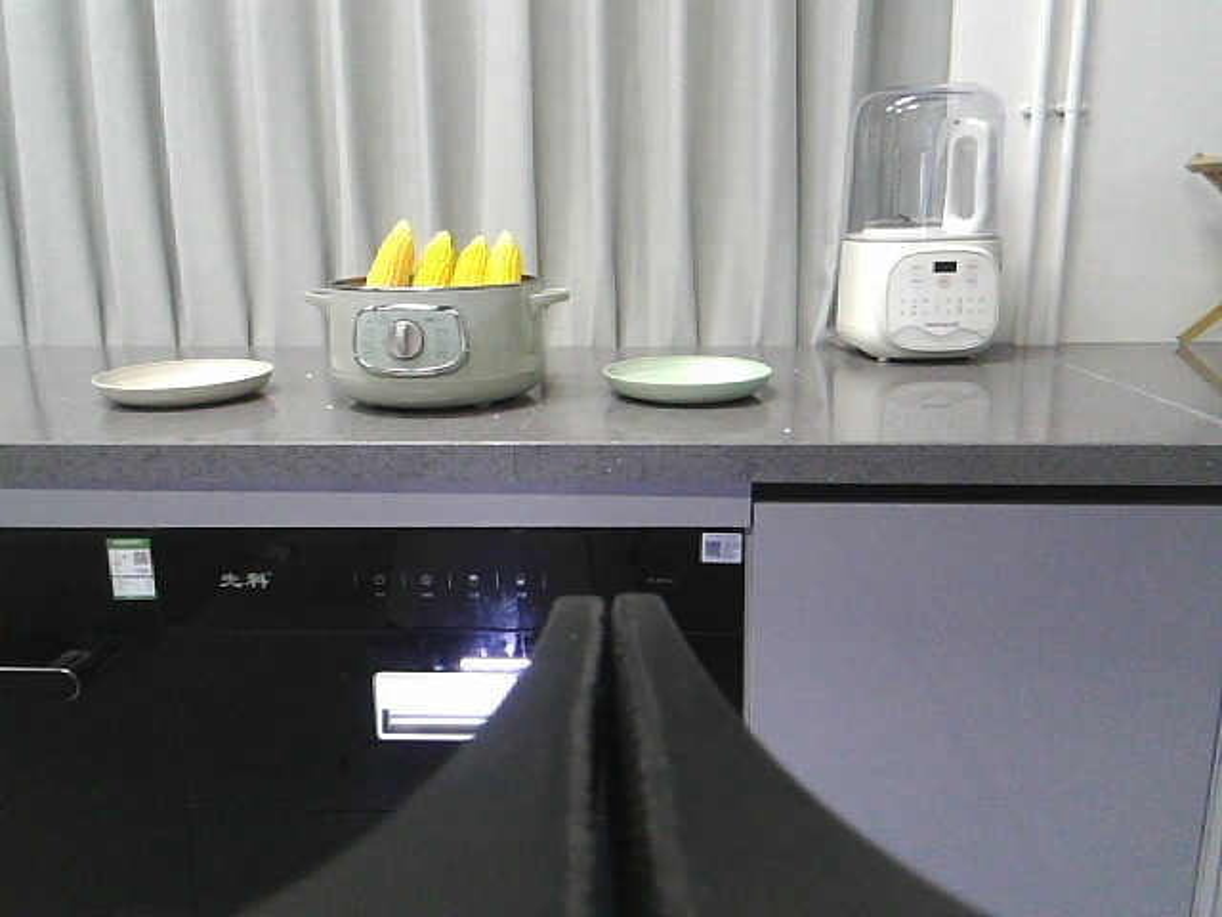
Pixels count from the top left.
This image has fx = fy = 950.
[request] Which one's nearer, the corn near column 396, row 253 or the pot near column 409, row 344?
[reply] The pot
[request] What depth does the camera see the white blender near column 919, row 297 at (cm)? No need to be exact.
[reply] 126 cm
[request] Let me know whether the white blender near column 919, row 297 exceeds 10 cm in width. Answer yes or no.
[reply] Yes
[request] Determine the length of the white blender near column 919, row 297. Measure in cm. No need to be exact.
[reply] 36 cm
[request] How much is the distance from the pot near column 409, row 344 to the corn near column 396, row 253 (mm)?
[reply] 204 mm
